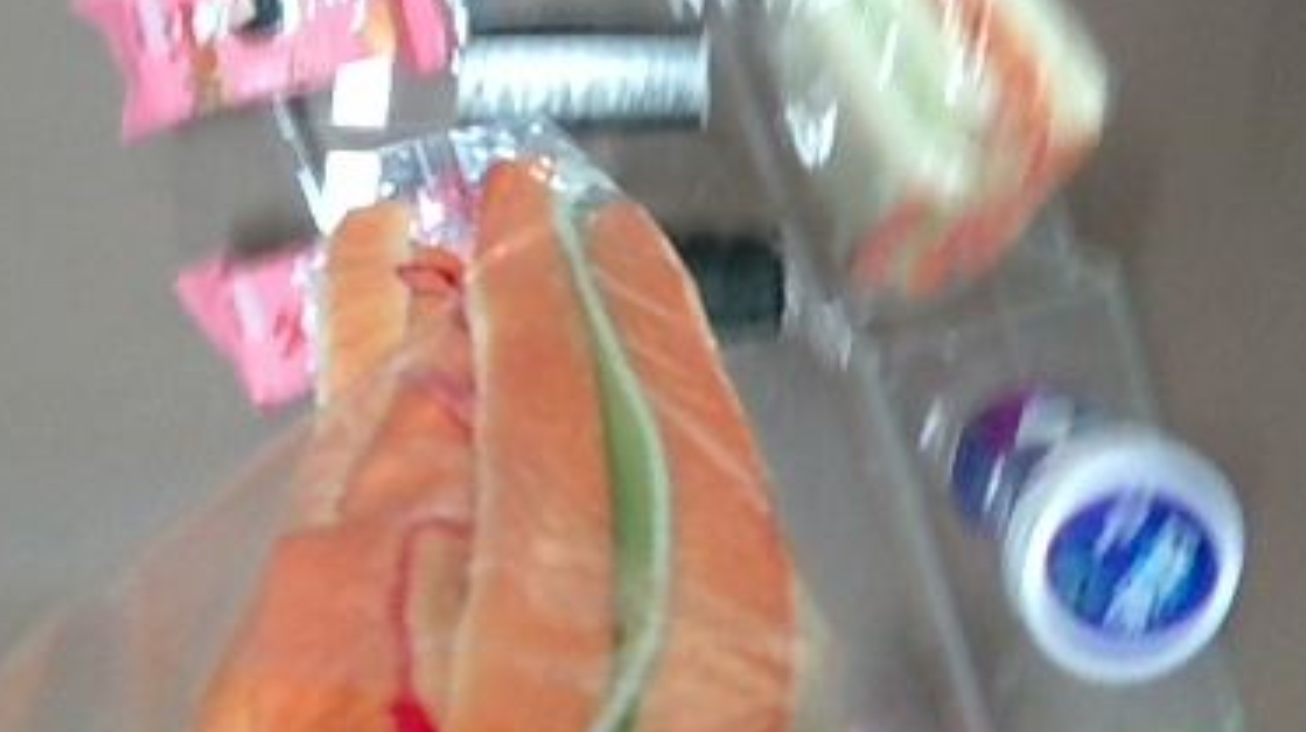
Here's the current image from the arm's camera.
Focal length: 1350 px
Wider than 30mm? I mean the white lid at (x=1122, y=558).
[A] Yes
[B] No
A
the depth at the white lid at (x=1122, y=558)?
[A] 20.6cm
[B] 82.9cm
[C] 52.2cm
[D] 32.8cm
D
